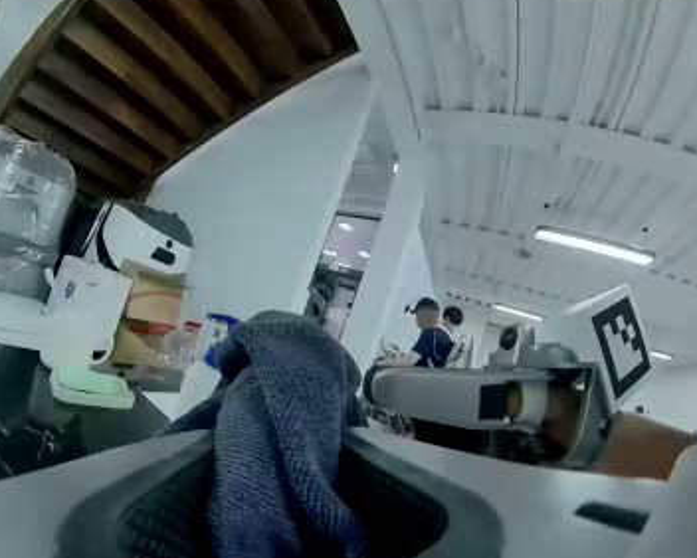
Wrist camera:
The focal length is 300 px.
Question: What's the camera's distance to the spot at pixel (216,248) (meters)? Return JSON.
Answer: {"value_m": 1.682}

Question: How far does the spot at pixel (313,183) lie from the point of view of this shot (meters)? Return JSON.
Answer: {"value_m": 1.627}

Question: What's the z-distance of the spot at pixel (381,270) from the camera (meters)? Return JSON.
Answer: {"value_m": 2.254}

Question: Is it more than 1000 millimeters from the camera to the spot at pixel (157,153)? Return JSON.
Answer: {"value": true}

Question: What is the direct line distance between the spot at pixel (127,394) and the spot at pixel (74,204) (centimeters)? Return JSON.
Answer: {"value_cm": 194.3}

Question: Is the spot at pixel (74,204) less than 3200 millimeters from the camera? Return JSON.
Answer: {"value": true}

